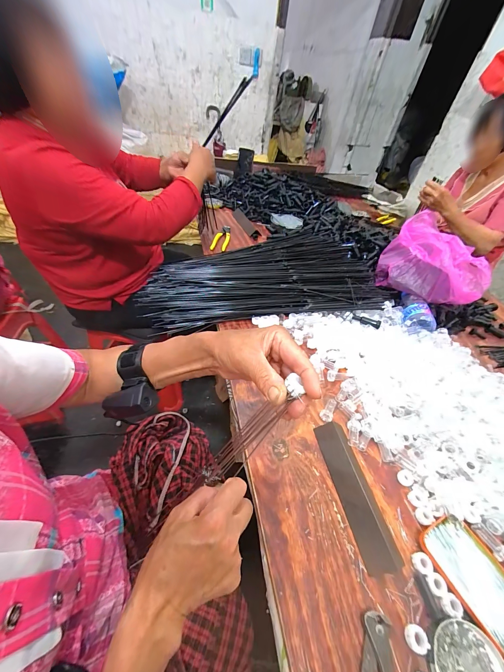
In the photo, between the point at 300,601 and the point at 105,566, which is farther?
the point at 105,566

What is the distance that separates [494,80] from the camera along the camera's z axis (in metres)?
1.296

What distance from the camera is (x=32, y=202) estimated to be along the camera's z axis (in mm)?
565

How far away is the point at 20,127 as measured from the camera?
532mm

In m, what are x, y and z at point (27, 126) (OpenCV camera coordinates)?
(-0.464, -0.434, 0.539)

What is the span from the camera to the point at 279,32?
5.592 ft

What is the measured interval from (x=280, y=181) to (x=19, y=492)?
1.232 metres

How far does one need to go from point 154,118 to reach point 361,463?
8.105ft

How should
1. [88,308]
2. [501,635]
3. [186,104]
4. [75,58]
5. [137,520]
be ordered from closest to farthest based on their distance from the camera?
[501,635], [137,520], [75,58], [88,308], [186,104]

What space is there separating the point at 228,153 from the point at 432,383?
92.83 inches

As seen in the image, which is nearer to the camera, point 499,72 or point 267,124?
point 499,72

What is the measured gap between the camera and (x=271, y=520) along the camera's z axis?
0.358 metres

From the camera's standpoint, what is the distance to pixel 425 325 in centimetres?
62.5

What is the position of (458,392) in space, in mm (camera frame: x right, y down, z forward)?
(401, 111, 506)

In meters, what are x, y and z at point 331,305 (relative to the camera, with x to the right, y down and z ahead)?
(0.203, -0.079, 0.664)

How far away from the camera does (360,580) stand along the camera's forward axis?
32.7cm

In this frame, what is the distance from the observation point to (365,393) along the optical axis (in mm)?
505

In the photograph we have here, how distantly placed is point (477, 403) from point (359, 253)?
1.705 feet

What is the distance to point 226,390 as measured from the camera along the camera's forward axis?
1.271 metres

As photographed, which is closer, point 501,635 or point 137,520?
point 501,635

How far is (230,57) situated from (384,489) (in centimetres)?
251.6

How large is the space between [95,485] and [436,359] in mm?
714

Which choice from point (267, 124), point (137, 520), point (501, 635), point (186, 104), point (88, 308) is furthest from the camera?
point (267, 124)
